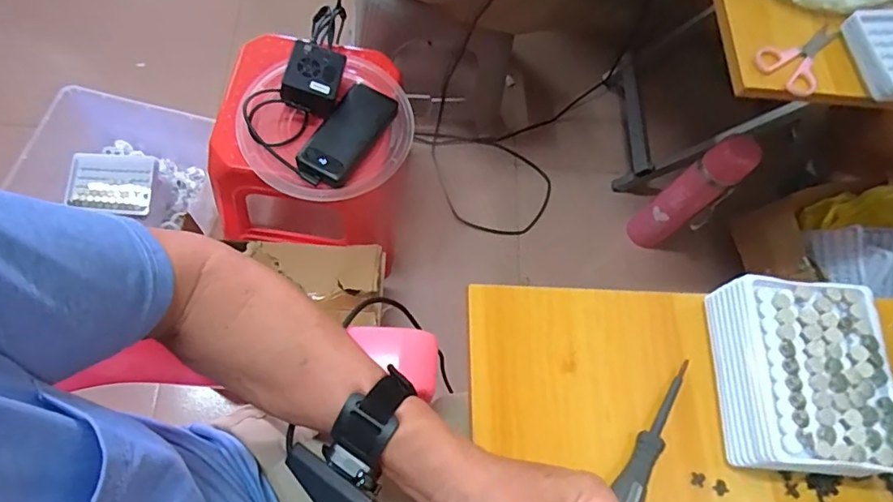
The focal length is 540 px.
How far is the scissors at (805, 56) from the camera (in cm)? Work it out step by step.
Edges: (827, 26), (798, 97)
True size across the line of sight ≈ 7.8 cm
Apparent size = √((827 - 798)² + (97 - 26)²) = 77 px
Distance = focal length · true size / apparent size = 540 · 7.8 / 77 = 54.7 cm
